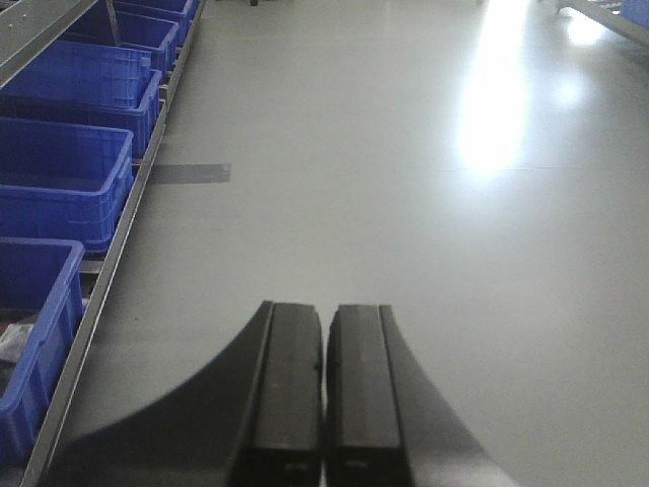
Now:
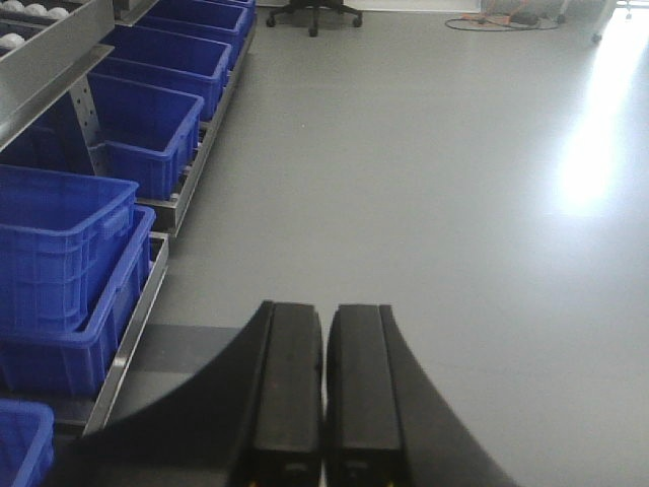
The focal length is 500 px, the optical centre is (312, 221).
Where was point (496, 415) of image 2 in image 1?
[440, 334]
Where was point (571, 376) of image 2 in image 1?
[504, 301]
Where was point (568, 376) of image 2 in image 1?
[501, 301]
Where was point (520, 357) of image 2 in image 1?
[461, 288]
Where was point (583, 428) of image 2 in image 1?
[514, 341]
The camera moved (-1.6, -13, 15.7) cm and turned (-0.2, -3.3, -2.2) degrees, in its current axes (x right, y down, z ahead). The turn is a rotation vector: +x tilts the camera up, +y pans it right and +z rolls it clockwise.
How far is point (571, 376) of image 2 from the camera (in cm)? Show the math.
Match in image 1: (504, 301)
Lens distortion: small
Without the rotation = (504, 301) rotated by (0.2, 3.3, 2.2) degrees = (534, 309)
Shift in y = 309 − 376 = -67 px
Pixels from centre = 309 − 221 = 88 px
Depth = (focal length × move down − pixels from centre × move ahead) / shift = (500 × (-13) − 88 × 15.7) / (-67) = (-6500 − 1381.6) / (-67) = -7881.6 / (-67) = 117.6 cm
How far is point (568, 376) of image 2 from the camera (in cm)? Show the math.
Match in image 1: (501, 301)
Lens distortion: small
Without the rotation = (501, 301) rotated by (0.2, 3.3, 2.2) degrees = (531, 309)
Shift in y = 309 − 376 = -67 px
Pixels from centre = 309 − 221 = 88 px
Depth = (focal length × move down − pixels from centre × move ahead) / shift = (500 × (-13) − 88 × 15.7) / (-67) = (-6500 − 1381.6) / (-67) = -7881.6 / (-67) = 117.6 cm
